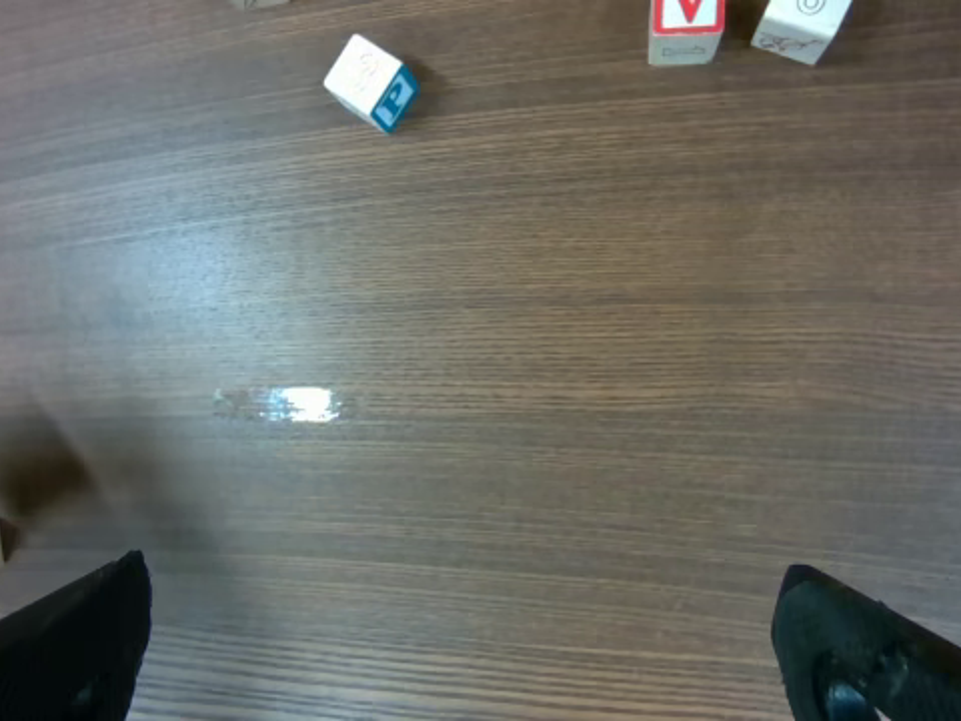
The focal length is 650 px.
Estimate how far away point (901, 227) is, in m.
0.29
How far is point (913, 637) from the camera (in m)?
0.07
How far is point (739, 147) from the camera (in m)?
0.31
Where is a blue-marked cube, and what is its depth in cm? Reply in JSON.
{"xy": [373, 87], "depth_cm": 31.6}
